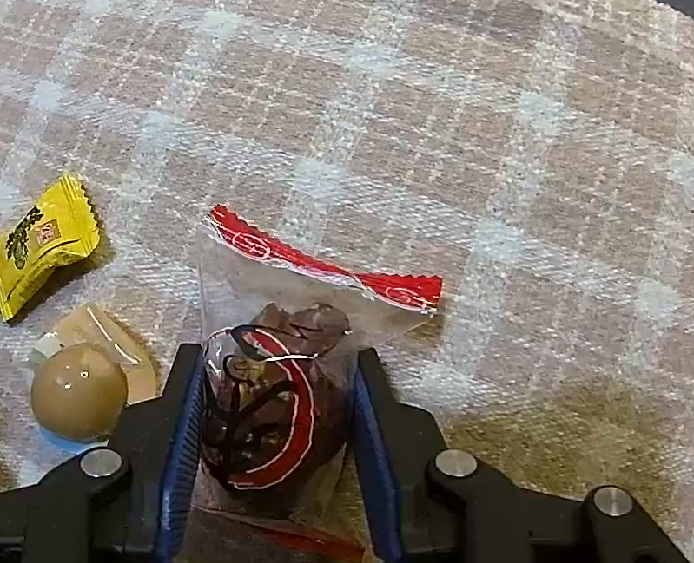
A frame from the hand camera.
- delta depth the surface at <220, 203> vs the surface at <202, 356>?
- ~1.1 in
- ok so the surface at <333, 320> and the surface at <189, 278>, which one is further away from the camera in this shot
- the surface at <189, 278>
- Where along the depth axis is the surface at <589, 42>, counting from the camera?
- ~5.2 in
